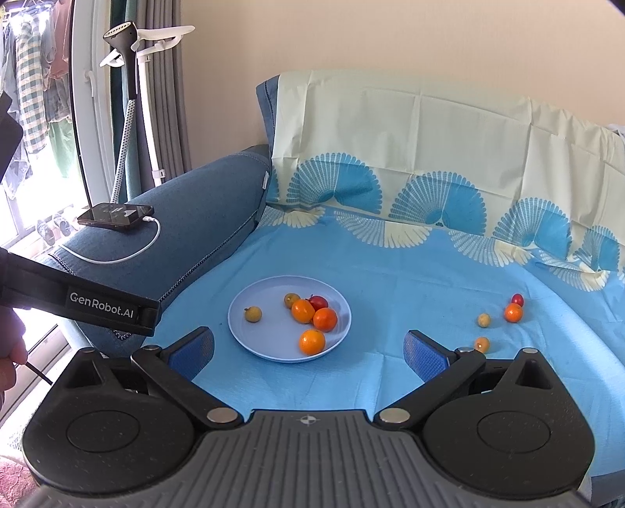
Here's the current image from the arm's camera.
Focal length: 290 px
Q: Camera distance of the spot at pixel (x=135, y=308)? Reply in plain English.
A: 14.2 centimeters from the camera.
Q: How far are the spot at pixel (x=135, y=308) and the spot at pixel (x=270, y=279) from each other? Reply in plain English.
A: Best guess: 39.5 centimeters.
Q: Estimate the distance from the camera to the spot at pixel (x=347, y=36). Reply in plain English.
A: Estimated at 69.9 centimeters.
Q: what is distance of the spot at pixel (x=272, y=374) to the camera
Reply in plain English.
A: Looks like 39.0 centimeters.
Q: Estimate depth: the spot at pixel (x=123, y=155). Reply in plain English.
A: Roughly 72.3 centimeters.
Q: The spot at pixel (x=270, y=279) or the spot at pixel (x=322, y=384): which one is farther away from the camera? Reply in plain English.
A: The more distant is the spot at pixel (x=270, y=279).
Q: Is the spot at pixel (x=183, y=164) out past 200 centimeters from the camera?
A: Nope
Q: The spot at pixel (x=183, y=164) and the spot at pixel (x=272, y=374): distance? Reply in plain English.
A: Somewhere around 103.2 centimeters.
